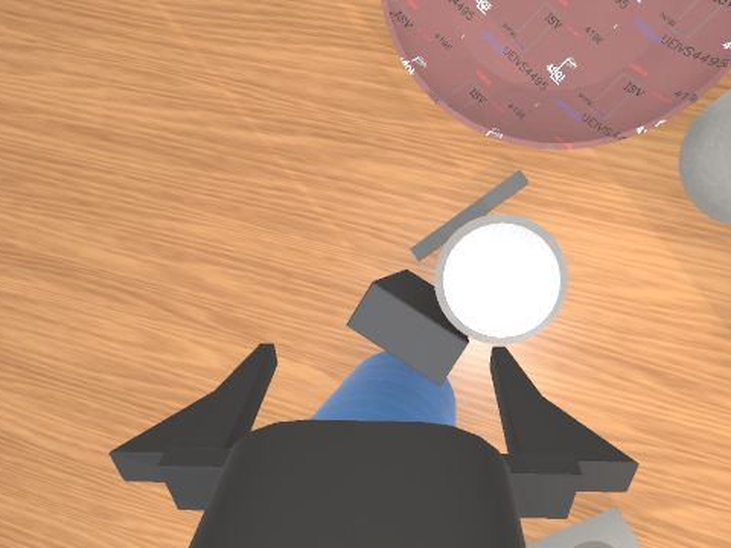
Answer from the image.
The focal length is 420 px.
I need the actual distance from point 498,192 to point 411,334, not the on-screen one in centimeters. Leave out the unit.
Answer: 14
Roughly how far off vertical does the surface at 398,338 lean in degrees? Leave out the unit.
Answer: 90
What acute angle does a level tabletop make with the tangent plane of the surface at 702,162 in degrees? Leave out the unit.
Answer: 87
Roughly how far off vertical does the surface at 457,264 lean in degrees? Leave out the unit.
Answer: 90
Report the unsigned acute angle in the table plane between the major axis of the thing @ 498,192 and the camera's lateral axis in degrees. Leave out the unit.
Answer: 36
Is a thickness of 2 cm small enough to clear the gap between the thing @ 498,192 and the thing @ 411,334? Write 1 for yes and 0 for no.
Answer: 0
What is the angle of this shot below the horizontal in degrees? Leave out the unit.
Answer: 76
